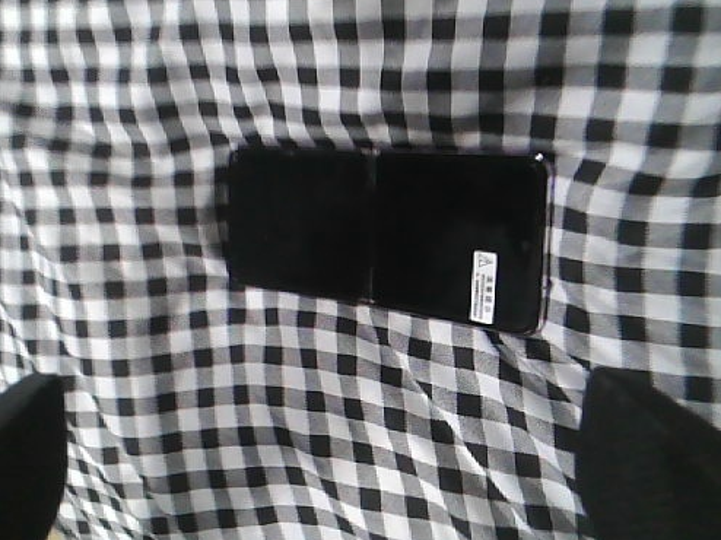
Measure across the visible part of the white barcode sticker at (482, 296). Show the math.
Actual size ≈ 3.1 cm
Opposite edges: (481, 322), (485, 251)
Size in pixels = √((485 − 481)² + (322 − 251)²) = 71 px
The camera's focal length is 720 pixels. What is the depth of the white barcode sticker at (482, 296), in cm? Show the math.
Depth = focal length × actual size / size in pixels = 720 × 3.1 / 71 = 31.4 cm
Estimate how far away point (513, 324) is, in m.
0.300
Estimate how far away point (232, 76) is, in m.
0.339
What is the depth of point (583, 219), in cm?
28.5
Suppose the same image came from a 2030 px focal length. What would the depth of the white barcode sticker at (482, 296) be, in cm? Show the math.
Depth = focal length × actual size / size in pixels = 2030 × 3.1 / 71 = 88.6 cm
